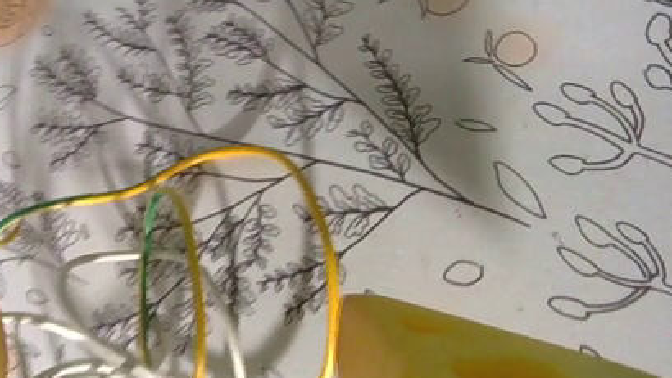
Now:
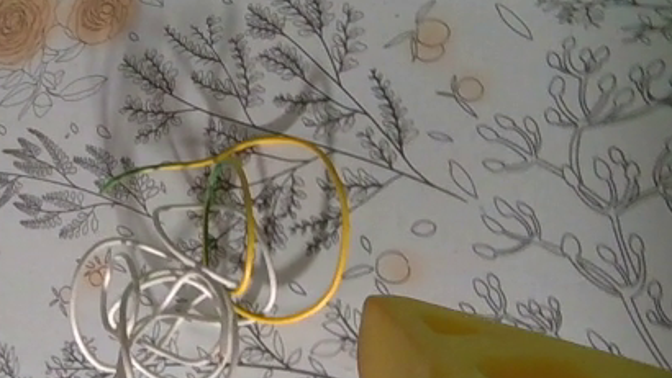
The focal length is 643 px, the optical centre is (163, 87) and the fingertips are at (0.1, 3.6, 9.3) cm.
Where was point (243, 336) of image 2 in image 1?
out of view
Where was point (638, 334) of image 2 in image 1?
out of view
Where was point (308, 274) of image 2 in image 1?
[290, 354]
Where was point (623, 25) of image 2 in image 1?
out of view
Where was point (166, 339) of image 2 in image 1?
out of view
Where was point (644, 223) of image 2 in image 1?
out of view
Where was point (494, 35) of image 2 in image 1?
out of view
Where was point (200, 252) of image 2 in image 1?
[135, 325]
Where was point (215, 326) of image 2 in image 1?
out of view
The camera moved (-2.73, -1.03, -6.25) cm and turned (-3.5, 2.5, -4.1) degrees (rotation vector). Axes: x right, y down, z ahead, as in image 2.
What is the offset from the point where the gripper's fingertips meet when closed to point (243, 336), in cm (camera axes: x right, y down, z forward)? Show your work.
Match in image 1: out of view, so can't triangulate
Estimated depth: about 19.0 cm
Right of the camera = (x - centre x) * depth / focal length = (243 - 163) * 19.0 / 643 = 2.4 cm
Down from the camera = (y - centre y) * depth / focal length = (336 - 87) * 19.0 / 643 = 7.4 cm
Offset = (right, down, depth) - fingertips = (2.4, 7.4, 19.0) - (0.1, 3.6, 9.3) = (2.3, 3.8, 9.7) cm
Would the fingertips close on that exact spot? no
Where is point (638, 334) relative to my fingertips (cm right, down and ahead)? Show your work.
Match in image 1: out of view, so can't triangulate
Estimated depth: about 14.9 cm
Right of the camera: about 11.2 cm
Down from the camera: about 5.8 cm
Offset = (right, down, depth) - fingertips = (11.2, 5.8, 14.9) - (0.1, 3.6, 9.3) = (11.1, 2.2, 5.6) cm
Would the fingertips close on that exact spot? no
